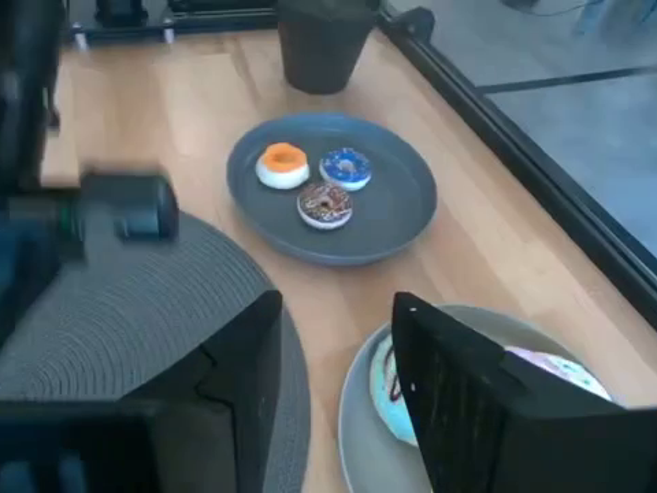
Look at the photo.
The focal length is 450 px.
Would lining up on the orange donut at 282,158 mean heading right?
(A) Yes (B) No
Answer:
B
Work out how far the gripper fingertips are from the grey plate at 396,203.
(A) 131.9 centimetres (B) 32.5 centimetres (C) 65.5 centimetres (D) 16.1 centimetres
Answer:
B
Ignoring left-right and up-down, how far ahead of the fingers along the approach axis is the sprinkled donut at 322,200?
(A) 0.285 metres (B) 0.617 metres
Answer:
A
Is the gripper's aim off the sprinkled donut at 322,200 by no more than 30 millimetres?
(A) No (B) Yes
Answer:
A
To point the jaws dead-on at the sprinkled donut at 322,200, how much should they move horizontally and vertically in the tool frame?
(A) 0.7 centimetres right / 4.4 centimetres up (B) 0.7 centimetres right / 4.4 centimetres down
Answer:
B
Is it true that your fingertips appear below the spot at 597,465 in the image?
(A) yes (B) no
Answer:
B
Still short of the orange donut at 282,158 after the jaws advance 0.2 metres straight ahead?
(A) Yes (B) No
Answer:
A
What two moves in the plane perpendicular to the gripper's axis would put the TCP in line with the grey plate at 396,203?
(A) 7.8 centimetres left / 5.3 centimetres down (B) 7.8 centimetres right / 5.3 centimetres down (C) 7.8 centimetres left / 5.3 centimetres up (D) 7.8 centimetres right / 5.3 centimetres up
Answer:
B
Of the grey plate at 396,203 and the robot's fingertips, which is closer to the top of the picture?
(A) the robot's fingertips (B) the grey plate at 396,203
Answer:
B
